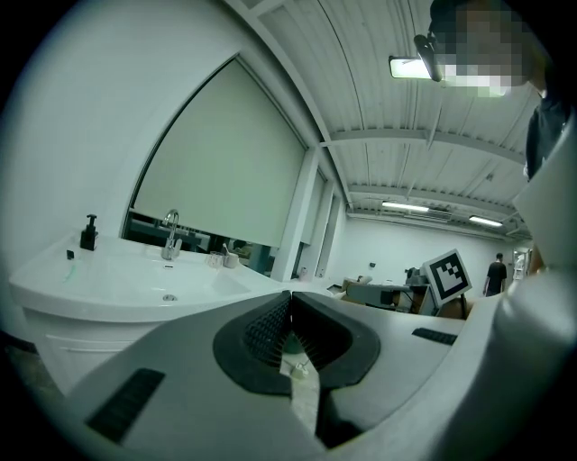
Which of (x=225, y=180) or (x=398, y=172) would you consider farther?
(x=398, y=172)

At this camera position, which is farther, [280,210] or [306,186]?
[306,186]

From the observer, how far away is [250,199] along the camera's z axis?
1.294 metres

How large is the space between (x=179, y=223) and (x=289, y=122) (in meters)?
1.792

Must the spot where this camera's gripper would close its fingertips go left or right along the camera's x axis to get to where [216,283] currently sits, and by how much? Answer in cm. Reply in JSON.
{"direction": "left", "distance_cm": 42.7}

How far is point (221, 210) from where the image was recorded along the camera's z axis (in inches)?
41.30

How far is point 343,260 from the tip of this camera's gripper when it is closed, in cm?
473.2

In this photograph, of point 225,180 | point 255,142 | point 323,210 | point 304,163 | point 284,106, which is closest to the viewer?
point 225,180

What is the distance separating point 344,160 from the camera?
101.98 inches

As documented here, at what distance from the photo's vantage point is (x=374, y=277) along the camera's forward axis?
12.664 ft

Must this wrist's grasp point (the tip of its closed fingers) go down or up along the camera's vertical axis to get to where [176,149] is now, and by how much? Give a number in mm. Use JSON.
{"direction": "up", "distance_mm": 577}

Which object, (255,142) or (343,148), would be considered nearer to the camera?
(255,142)

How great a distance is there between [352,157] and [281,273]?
2546 mm

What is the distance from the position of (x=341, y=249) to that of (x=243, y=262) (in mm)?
3440

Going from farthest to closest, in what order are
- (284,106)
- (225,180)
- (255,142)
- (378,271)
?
1. (378,271)
2. (284,106)
3. (255,142)
4. (225,180)

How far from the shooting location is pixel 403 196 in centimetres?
270.9

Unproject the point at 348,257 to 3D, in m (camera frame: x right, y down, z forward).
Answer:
(1.970, 0.968, 4.322)

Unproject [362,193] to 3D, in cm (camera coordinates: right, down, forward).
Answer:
(190.8, -94.7, 325.3)

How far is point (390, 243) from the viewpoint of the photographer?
386.5 centimetres

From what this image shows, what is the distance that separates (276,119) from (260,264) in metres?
1.994

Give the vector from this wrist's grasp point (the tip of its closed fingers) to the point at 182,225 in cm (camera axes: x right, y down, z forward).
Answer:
(-74.9, -7.9, 69.2)

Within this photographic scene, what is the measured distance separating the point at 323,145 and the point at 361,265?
3777 mm

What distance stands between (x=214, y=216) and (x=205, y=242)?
695mm

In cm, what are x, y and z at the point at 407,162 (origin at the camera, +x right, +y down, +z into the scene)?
(221.6, -126.7, 195.2)

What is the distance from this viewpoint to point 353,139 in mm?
1757

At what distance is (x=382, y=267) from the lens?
3.821 metres

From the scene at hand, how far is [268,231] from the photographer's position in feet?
5.228
